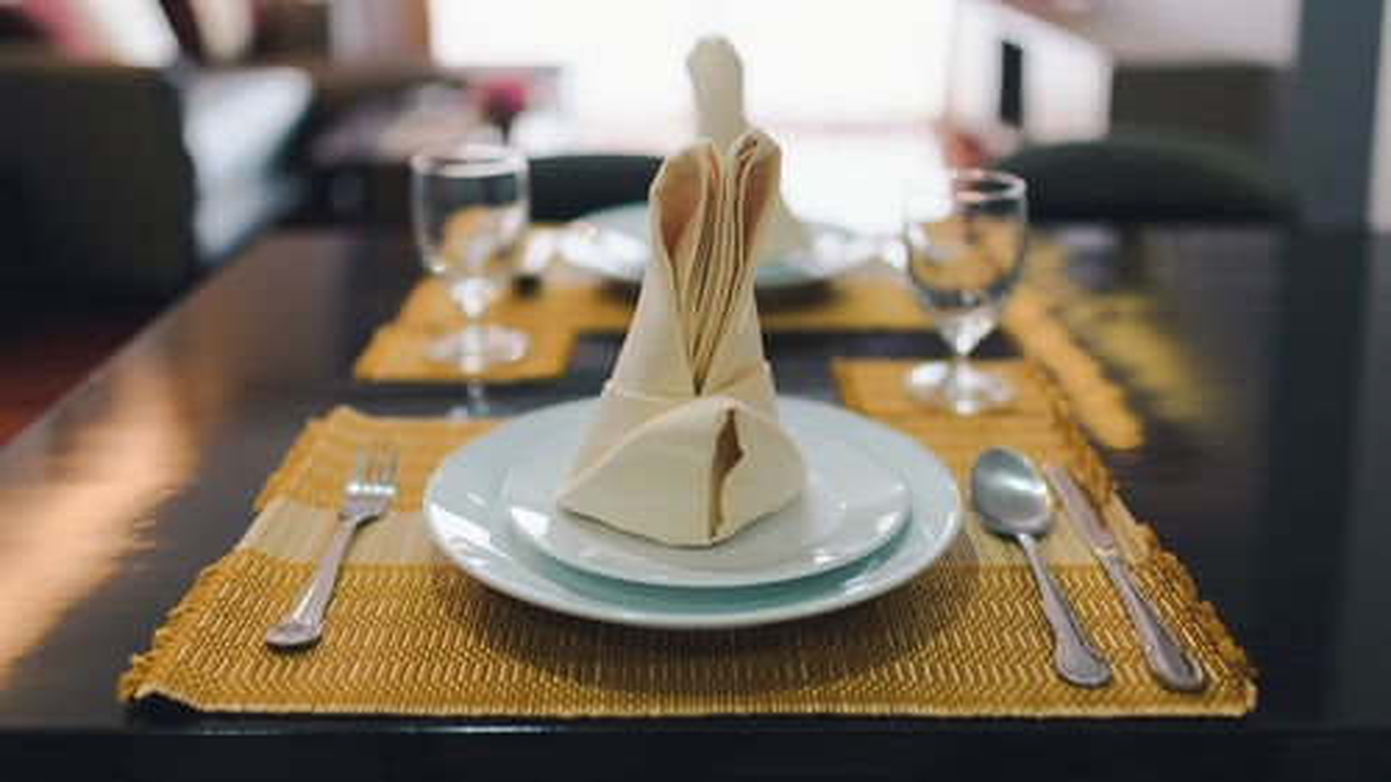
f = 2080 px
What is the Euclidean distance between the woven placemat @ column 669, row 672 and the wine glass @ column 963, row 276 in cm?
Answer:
About 44.1 cm
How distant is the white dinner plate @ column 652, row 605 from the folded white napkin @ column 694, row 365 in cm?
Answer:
About 13.7 cm
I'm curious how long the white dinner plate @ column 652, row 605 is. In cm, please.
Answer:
About 25.2 cm
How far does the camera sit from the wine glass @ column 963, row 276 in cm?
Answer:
About 130.1 cm
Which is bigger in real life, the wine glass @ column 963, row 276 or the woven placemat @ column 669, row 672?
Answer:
The woven placemat
